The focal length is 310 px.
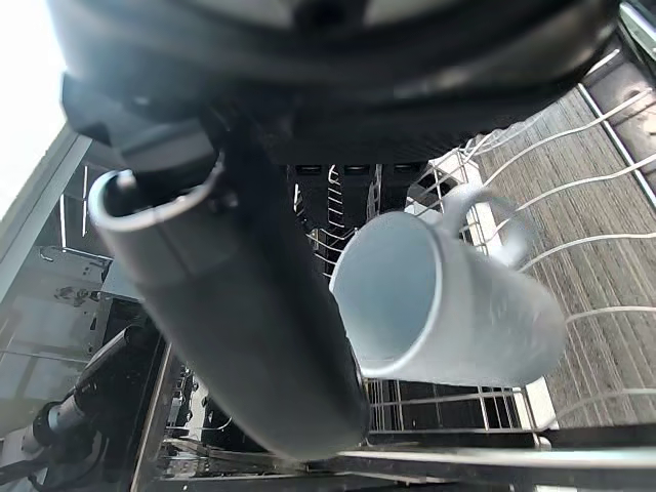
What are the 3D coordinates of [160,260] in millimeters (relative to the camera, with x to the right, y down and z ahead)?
(-28, 2, 50)

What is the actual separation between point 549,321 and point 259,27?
0.570 feet

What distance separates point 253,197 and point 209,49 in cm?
2.2

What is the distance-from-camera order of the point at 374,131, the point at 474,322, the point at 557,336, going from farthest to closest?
the point at 557,336
the point at 474,322
the point at 374,131

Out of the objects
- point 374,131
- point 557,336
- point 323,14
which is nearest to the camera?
point 323,14

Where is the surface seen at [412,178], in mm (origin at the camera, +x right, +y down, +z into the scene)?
(29, -26, 113)

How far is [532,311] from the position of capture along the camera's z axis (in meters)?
0.14

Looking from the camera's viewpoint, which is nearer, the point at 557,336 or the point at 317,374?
the point at 317,374

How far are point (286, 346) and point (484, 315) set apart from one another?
8.4 centimetres

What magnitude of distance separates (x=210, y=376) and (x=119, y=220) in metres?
0.03

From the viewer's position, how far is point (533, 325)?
0.14 m

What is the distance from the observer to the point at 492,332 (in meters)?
0.12

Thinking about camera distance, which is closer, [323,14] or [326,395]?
[323,14]

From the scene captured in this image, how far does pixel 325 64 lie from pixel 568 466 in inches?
7.14

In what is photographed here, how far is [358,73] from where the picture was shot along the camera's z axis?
0.05m

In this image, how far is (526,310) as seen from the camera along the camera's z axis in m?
0.14

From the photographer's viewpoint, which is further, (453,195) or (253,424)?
(453,195)

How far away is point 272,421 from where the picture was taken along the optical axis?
0.219 ft

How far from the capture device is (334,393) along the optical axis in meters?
0.07

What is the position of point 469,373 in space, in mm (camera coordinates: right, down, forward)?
(55, 50, 123)

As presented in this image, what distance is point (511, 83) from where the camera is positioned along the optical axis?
5.0cm

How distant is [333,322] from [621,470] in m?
0.14

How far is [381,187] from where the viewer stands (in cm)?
12.4
